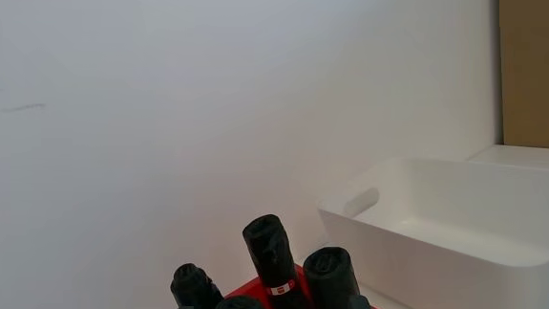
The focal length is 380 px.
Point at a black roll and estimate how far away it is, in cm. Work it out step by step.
Location: (264, 235)
Endpoints: (264, 286), (296, 274)
Size in the image = √((296 − 264)² + (286 − 274)²) = 34 px
Real size ≈ 3.8 cm
Distance from the camera = focal length × real size / size in the image = 380 × 3.8 / 34 = 42.5 cm
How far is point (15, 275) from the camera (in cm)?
43.6
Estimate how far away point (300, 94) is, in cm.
57.9
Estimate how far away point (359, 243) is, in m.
0.48
